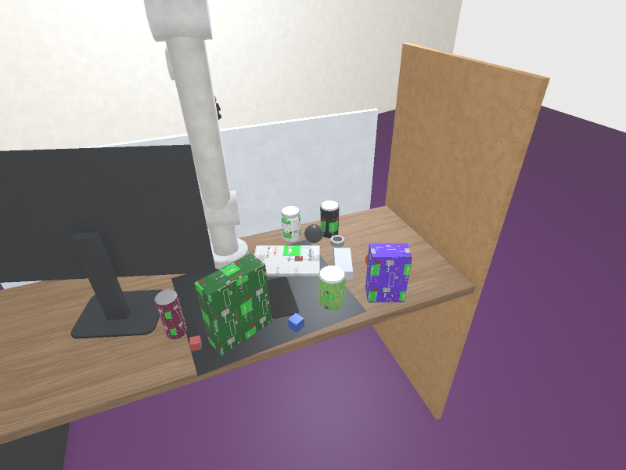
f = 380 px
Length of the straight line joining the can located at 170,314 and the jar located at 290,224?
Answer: I get 50.8cm.
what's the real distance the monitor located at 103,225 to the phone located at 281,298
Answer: Somewhere around 49.7cm.
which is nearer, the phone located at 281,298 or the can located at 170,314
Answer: The can is nearer the lens.
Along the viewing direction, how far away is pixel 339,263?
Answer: About 119.2cm.
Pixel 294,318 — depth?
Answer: Close to 101.1cm.
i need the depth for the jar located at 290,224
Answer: 130.1cm or so.
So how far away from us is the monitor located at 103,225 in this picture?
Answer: Looks like 90.6cm.
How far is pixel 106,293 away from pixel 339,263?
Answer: About 65.5cm apart.
